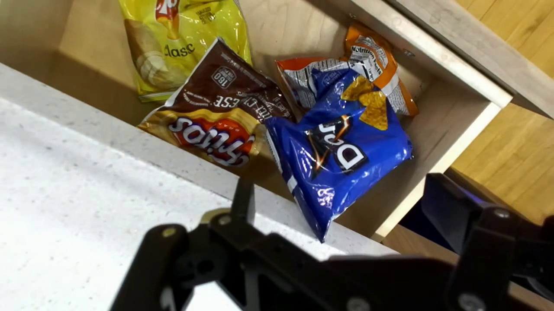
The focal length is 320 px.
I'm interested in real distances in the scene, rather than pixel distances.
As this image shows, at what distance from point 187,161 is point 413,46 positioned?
18.6 cm

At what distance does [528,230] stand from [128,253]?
22.7 centimetres

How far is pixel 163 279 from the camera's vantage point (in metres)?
0.085

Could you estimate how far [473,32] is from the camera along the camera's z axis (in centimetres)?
21.4

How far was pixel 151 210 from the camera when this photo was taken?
20.7 cm

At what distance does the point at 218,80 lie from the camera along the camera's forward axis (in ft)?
0.898

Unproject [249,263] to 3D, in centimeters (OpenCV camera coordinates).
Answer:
(-0.9, 3.3, 9.3)

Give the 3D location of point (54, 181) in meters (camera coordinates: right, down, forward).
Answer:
(-0.139, 0.018, 0.194)

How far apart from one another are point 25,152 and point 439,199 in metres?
0.226

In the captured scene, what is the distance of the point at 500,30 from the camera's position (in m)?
0.990

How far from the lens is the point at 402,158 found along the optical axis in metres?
0.259

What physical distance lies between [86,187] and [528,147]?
56.59 inches

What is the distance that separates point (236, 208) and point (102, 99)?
27.6 cm

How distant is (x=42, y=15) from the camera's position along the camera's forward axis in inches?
10.13

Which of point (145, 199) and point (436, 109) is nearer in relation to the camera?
point (145, 199)

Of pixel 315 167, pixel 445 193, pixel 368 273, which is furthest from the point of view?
pixel 315 167

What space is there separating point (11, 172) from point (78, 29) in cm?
17.0

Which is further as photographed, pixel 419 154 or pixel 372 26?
pixel 419 154

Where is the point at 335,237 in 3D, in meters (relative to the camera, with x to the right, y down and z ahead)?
(0.042, 0.066, 0.241)

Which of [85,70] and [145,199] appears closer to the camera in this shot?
[145,199]

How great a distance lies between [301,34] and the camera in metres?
0.310

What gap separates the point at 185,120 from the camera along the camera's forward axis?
0.305 metres

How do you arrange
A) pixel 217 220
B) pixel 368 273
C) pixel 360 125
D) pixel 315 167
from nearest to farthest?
pixel 368 273
pixel 217 220
pixel 315 167
pixel 360 125
